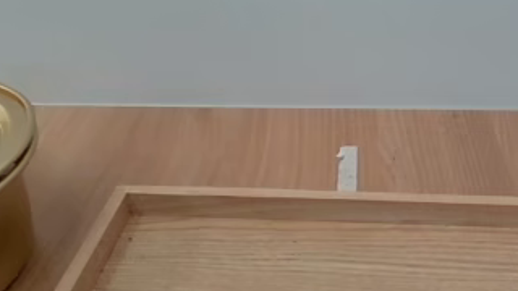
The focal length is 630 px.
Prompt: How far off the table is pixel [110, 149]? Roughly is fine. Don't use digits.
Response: Zero millimetres.

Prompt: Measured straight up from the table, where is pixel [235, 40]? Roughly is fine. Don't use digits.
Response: Fifty-three millimetres.

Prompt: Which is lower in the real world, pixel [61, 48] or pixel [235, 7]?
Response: Pixel [61, 48].

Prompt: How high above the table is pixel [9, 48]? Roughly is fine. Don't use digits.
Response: Forty-eight millimetres.

